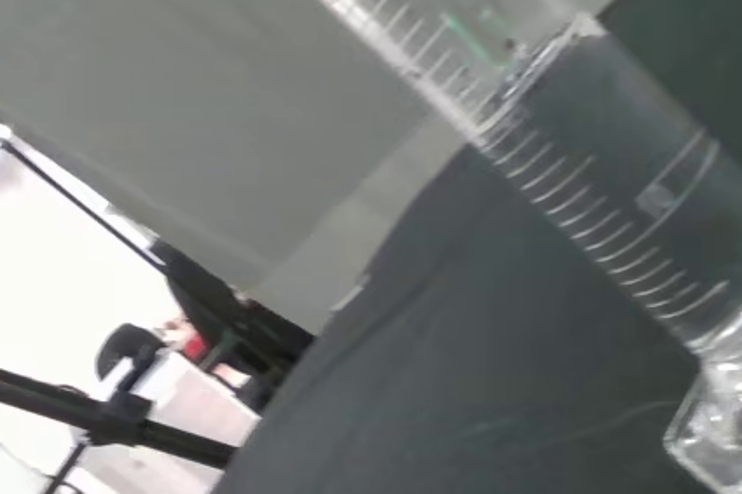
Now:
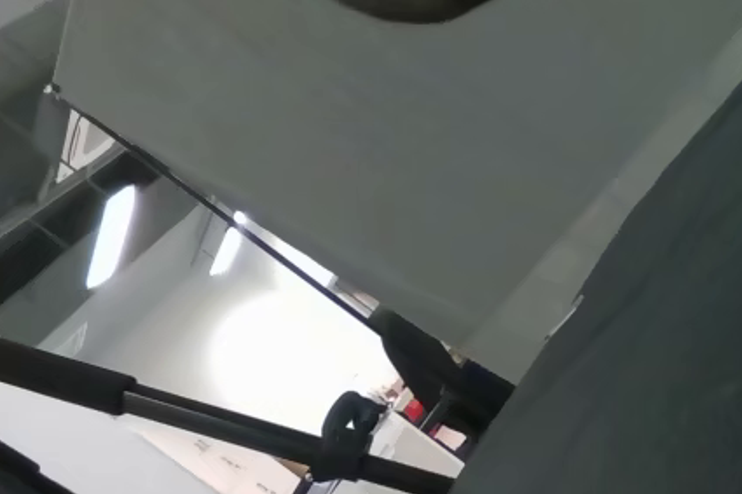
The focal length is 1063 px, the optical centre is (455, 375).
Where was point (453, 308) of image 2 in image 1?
[238, 253]
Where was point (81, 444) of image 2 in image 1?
out of view
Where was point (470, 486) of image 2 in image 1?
[249, 467]
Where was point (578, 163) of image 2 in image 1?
[371, 121]
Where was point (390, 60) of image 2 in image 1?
out of view
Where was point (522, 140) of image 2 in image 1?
[317, 92]
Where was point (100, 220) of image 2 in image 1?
out of view
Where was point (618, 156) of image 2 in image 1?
[411, 119]
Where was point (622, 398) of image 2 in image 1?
[393, 411]
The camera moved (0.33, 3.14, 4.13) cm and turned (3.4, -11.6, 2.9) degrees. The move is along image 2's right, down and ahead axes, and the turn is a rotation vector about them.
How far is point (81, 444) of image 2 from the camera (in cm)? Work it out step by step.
Match in image 1: out of view, so can't triangulate
Depth by eye: about 215.4 cm
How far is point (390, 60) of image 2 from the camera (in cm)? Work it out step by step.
Match in image 1: out of view, so can't triangulate
Depth by eye: about 174.6 cm
